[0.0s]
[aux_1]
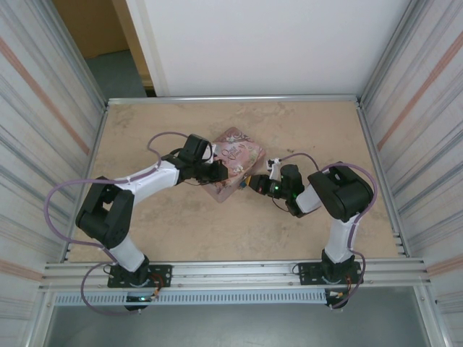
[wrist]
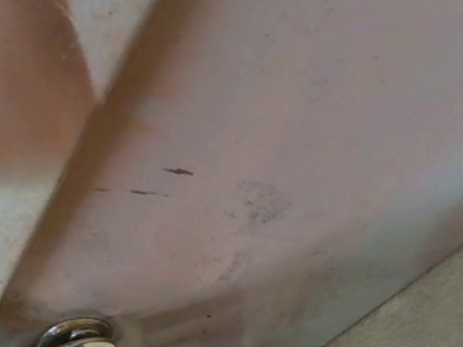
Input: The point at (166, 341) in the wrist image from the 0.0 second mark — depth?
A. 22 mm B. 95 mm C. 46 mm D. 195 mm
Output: B. 95 mm
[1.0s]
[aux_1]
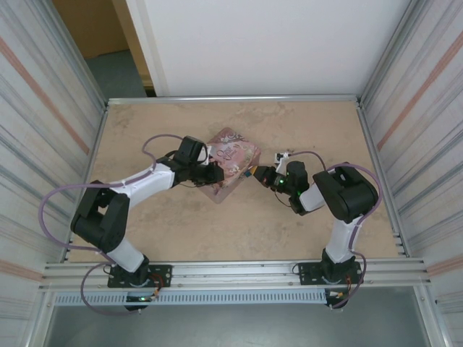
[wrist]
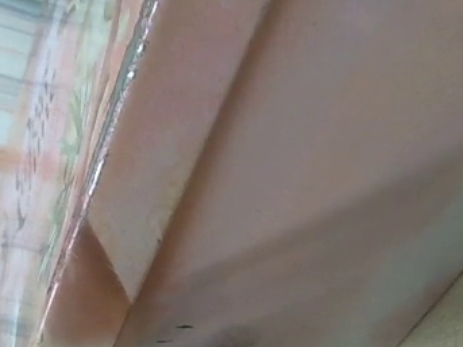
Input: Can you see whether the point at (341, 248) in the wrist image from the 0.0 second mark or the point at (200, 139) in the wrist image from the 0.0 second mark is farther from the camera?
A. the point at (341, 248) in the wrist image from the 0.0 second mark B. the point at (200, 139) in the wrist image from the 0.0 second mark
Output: A. the point at (341, 248) in the wrist image from the 0.0 second mark
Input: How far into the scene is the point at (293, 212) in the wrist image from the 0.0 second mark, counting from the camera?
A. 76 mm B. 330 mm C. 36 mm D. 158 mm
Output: A. 76 mm
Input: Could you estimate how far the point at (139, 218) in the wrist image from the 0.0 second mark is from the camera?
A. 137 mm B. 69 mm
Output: B. 69 mm
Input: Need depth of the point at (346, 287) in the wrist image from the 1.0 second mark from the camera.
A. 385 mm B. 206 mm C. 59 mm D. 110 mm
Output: D. 110 mm
